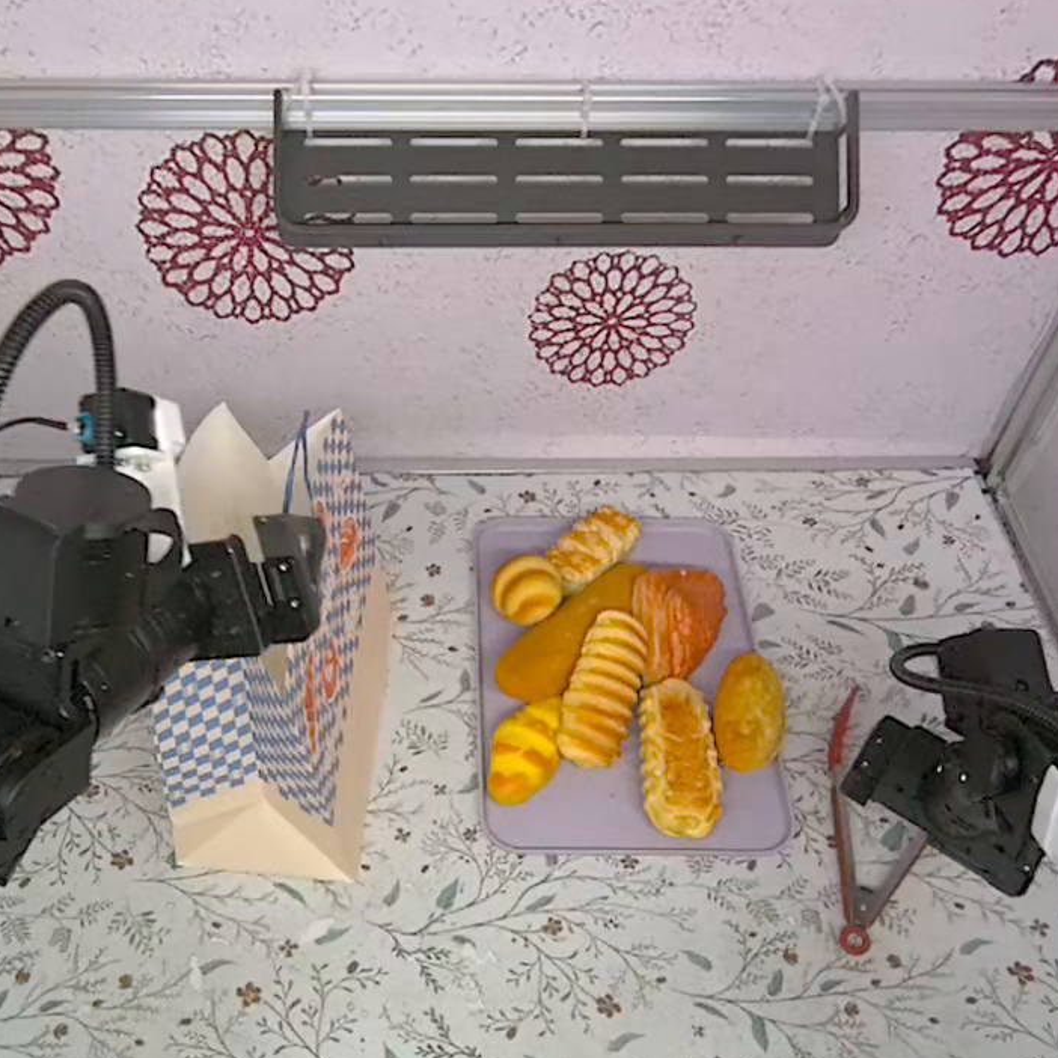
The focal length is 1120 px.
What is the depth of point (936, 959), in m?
0.894
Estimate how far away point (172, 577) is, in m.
0.567
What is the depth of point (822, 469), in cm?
125.3
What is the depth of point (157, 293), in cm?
111.0
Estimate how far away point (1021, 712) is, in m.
0.632
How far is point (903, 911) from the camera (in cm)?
91.8
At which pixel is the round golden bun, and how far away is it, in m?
(751, 700), 0.987 m
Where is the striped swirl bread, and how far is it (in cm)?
(594, 722), 96.3 cm
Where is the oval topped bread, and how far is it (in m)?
(681, 773), 0.950 m
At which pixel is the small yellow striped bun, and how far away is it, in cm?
(526, 748), 97.4 cm
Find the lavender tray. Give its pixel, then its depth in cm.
(582, 807), 96.7 cm
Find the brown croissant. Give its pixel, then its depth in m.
(683, 611), 1.028 m
